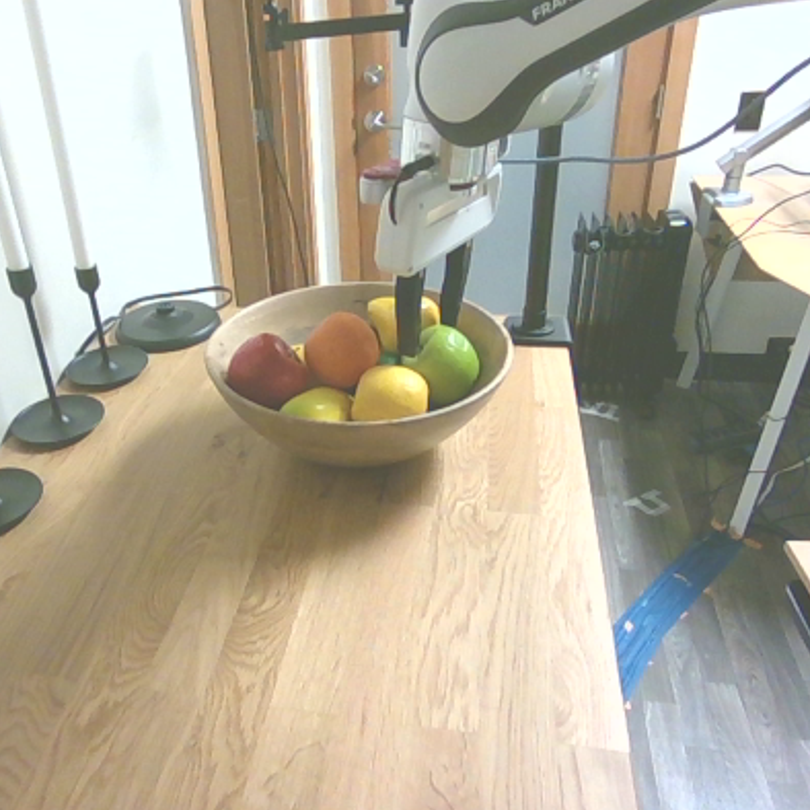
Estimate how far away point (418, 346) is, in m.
0.791
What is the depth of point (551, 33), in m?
0.524
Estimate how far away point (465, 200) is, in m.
0.776
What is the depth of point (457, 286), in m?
0.840
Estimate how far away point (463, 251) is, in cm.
82.0
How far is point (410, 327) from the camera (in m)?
0.784
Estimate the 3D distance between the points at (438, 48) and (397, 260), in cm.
18.7
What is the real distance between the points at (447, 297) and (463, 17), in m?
0.338
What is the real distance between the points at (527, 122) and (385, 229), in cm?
15.3
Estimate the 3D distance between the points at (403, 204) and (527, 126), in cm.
12.3
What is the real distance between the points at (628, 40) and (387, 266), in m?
0.269
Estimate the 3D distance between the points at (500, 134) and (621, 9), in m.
0.113
